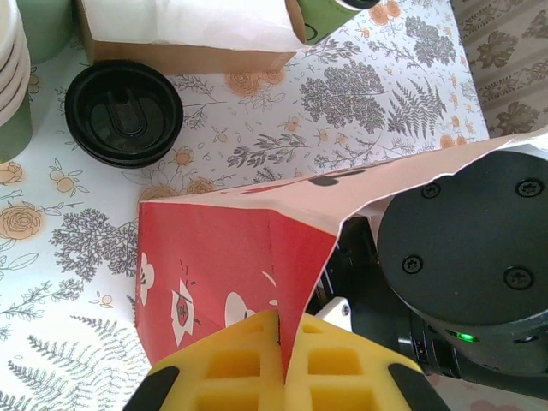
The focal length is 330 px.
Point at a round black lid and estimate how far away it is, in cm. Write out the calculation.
Position in the image: (122, 106)
Edges: (99, 159), (145, 66)
Size in the image = sqrt((145 - 99)^2 + (159 - 66)^2) = 104 px
True size: about 9.1 cm
Depth = focal length * true size / size in the image = 330 * 9.1 / 104 = 28.9 cm
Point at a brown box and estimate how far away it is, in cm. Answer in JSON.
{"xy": [169, 59], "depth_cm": 30.7}
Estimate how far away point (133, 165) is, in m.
0.287
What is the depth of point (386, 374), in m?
0.061
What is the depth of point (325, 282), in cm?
18.6
